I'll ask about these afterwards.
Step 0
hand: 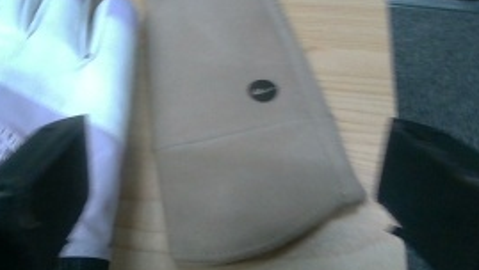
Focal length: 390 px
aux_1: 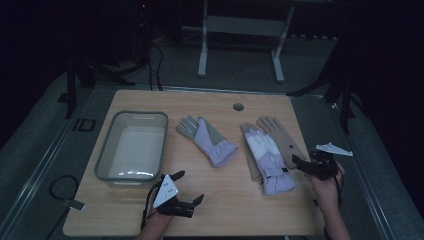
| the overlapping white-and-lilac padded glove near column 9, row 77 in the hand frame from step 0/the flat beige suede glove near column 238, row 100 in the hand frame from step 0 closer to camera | the overlapping white-and-lilac padded glove |
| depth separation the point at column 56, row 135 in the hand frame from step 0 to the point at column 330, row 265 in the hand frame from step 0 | 83mm |
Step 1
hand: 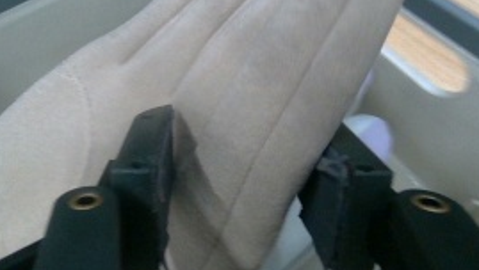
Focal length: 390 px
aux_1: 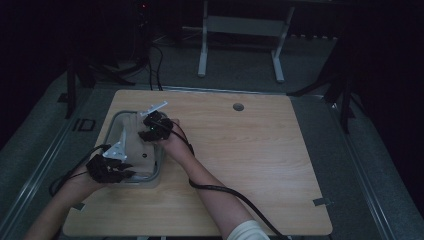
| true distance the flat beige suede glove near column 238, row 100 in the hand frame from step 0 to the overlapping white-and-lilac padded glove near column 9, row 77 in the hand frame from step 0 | 107mm |
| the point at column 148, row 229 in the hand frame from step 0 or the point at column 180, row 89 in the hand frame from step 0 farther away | the point at column 180, row 89 in the hand frame from step 0 |
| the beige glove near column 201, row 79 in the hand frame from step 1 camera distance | 103mm |
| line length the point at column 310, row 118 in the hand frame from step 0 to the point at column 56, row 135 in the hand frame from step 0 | 140mm |
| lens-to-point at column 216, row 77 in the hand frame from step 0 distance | 207mm |
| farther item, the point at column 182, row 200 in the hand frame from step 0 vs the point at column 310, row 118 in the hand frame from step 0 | the point at column 310, row 118 in the hand frame from step 0 |
